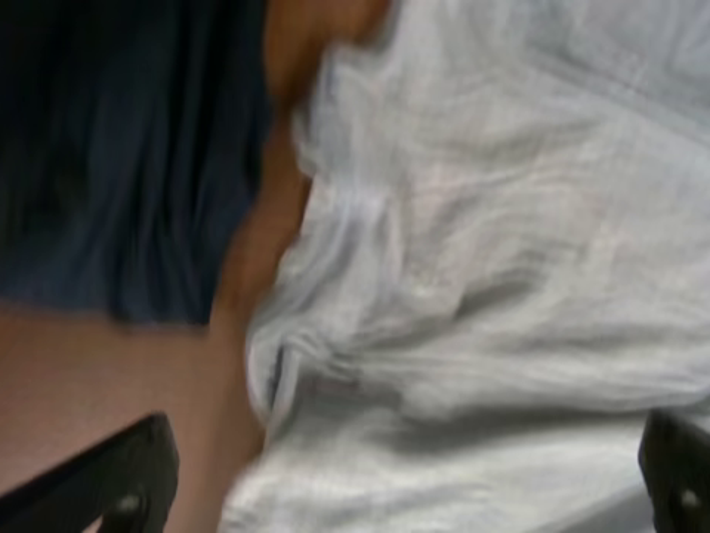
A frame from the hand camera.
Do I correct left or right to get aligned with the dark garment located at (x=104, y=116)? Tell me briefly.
From the hand's current position, the dark garment located at (x=104, y=116) is to the left.
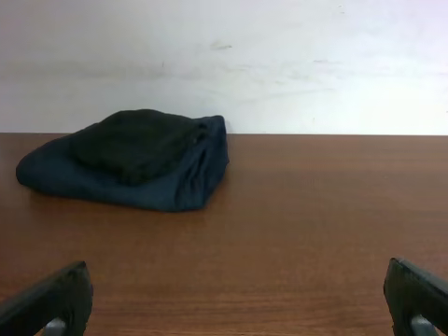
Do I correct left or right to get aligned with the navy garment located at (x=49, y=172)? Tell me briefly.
From the hand's current position, the navy garment located at (x=49, y=172) is to the left.
